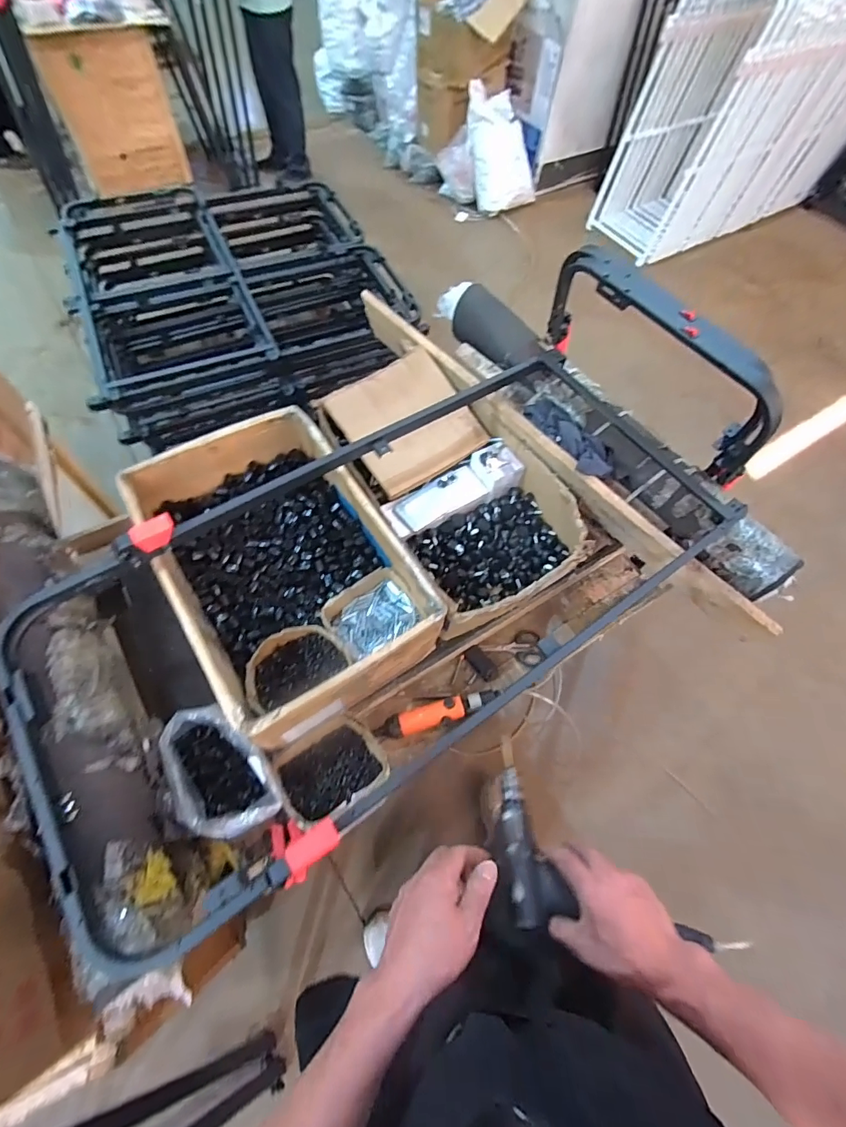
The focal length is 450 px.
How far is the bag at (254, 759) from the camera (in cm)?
67.6
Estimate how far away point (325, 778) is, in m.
0.686
